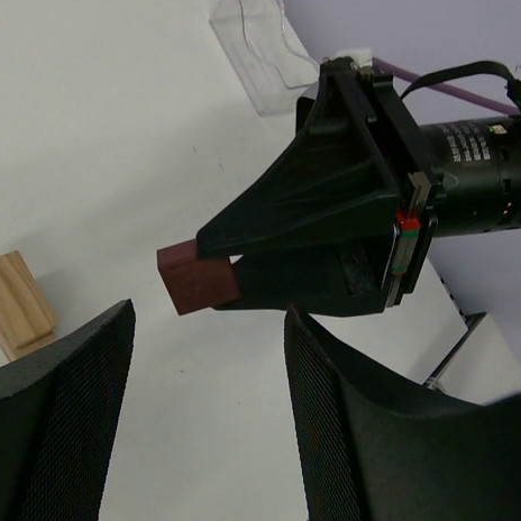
**Question:** Relative to the tan tower, does the dark reddish-brown cube seen at (x=194, y=279) belong to the background or the foreground of the shot?
**Answer:** the foreground

**Question:** Starting at the tan tower and applying the offset to the dark reddish-brown cube seen at (x=194, y=279) twice, on which side of the dark reddish-brown cube seen at (x=194, y=279) do you land, left or right?
**Answer:** right

**Question:** To touch the tan tower, would the camera have to travel farther than the dark reddish-brown cube seen at (x=194, y=279) is from it?
**Answer:** yes

**Question:** If the tan tower were mistakenly moved to exactly where the dark reddish-brown cube seen at (x=194, y=279) is, would it shift to the left or right?
**Answer:** right

